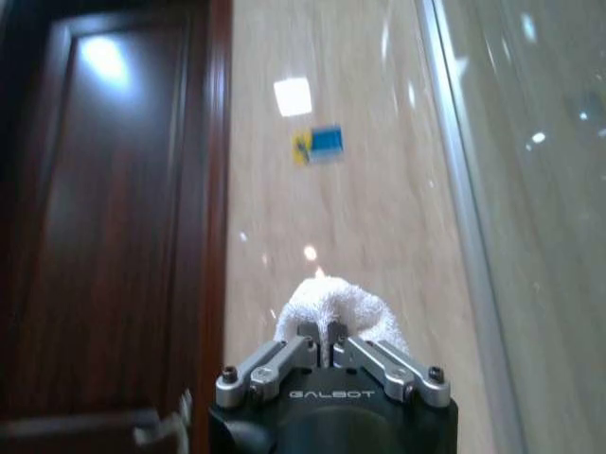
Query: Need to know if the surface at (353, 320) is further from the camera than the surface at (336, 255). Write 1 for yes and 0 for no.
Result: 0
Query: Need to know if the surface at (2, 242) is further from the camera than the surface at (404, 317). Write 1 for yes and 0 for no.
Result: 1
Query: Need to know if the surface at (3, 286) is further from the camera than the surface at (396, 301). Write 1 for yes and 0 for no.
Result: 1
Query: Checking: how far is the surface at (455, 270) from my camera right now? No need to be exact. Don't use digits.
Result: six hundred twenty-one millimetres
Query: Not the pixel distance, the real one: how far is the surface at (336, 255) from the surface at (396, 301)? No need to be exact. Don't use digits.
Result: one hundred forty-one millimetres
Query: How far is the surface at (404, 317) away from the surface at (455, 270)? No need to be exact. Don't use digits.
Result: one hundred twenty-nine millimetres
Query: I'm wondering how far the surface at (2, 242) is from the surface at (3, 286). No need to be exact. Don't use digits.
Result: ninety-nine millimetres
